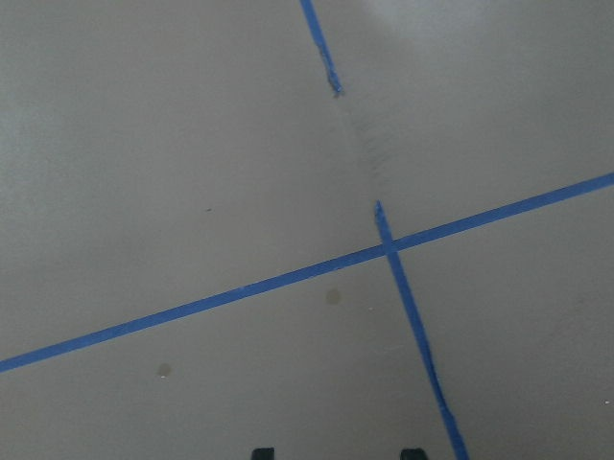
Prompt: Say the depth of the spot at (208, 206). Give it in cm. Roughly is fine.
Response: 41 centimetres

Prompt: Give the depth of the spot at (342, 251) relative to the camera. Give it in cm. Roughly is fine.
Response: 39 centimetres

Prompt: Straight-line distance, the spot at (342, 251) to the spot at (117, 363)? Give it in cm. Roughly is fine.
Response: 22 centimetres

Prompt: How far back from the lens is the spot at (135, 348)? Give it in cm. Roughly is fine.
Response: 40 centimetres

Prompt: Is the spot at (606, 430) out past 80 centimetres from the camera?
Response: no

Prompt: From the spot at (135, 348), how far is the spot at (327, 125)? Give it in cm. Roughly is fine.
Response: 26 centimetres

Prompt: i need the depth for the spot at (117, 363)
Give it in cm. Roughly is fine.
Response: 40 centimetres

